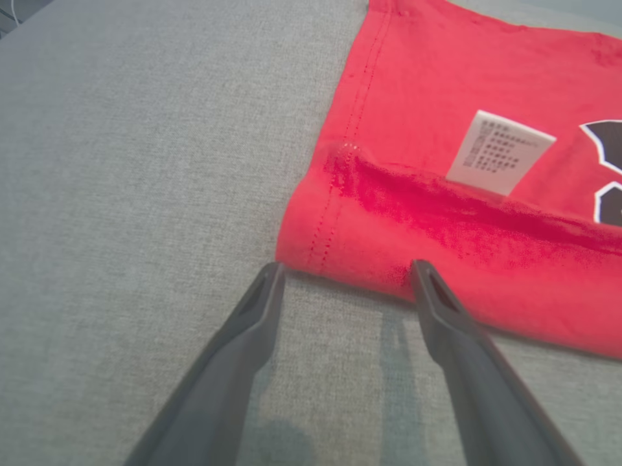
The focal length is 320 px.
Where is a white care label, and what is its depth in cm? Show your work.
Pixel: (500, 153)
Edges: (462, 142), (529, 170)
Size in pixels = sqrt((529 - 462)**2 + (170 - 142)**2) = 73 px
True size ~ 2.7 cm
Distance from the camera = focal length * true size / size in pixels = 320 * 2.7 / 73 = 11.8 cm
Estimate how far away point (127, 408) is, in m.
0.11
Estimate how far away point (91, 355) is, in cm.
11.4
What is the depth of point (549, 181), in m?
0.16
